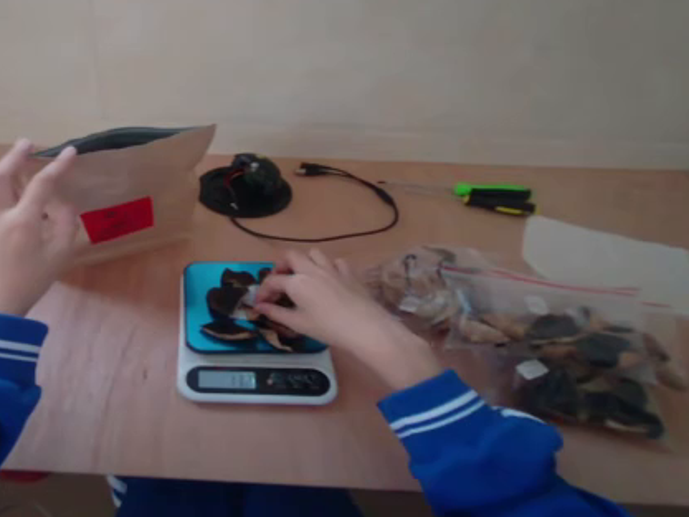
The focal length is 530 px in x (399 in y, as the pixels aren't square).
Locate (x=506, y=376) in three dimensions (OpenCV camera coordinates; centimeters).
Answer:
(12.5, 12.8, 52.7)

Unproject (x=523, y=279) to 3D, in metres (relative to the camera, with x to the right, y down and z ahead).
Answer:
(0.160, 0.022, 0.586)

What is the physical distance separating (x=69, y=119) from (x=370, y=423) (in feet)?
1.893

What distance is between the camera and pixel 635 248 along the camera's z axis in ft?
2.419

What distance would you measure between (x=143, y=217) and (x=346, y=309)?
21.4cm

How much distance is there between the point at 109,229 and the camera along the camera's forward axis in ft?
1.498

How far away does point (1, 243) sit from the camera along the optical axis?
0.952ft

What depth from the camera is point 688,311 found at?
66.8 cm

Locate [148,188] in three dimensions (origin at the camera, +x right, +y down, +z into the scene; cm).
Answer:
(-16.8, -7.9, 43.0)

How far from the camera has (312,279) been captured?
42.4 cm

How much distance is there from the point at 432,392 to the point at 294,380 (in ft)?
0.463

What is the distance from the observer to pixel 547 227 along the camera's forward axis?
2.401 ft

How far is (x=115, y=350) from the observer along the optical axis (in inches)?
18.35

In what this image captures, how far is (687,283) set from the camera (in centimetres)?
70.6

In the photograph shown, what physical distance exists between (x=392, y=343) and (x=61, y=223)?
0.823 feet

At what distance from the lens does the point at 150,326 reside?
0.492m
